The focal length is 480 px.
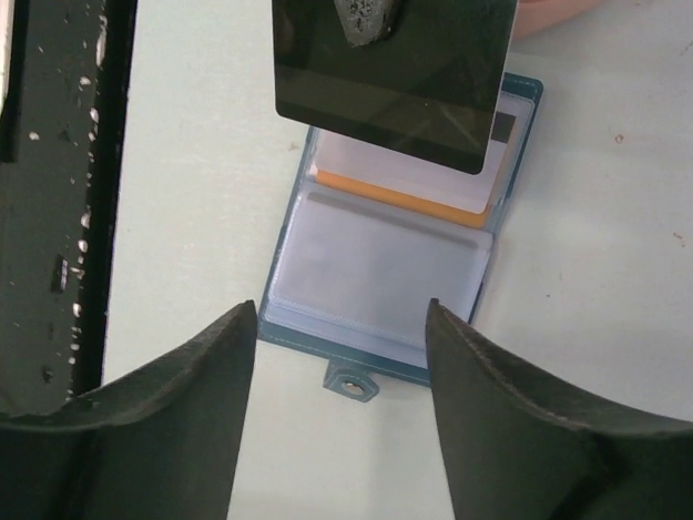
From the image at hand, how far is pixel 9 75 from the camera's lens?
240 mm

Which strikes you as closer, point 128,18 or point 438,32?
point 438,32

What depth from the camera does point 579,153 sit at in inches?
9.31

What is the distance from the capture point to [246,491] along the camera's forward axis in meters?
0.249

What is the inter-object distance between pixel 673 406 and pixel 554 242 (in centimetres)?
10.3

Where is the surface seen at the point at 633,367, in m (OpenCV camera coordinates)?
(0.145, 0.054, 0.240)

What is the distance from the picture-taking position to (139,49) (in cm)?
24.1

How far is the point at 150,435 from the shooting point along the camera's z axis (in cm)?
6.6

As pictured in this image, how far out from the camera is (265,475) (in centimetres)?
24.8

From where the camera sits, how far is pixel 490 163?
0.227 m

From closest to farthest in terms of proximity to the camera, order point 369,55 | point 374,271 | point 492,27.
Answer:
point 492,27 < point 369,55 < point 374,271

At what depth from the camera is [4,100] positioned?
0.240 meters

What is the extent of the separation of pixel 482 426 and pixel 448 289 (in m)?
0.146

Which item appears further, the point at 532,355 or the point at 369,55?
the point at 532,355

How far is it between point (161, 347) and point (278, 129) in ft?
0.418

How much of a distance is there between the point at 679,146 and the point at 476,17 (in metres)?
0.169

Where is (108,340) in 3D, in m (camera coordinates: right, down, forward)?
(-0.124, 0.042, 0.247)

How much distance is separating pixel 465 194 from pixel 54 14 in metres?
0.225

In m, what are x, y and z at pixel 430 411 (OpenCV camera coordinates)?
(0.043, 0.078, 0.244)

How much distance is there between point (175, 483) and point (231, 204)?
181mm

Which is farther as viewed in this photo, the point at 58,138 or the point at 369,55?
the point at 58,138

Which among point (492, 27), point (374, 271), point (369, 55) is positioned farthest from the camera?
point (374, 271)

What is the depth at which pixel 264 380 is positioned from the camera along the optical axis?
24.6 cm
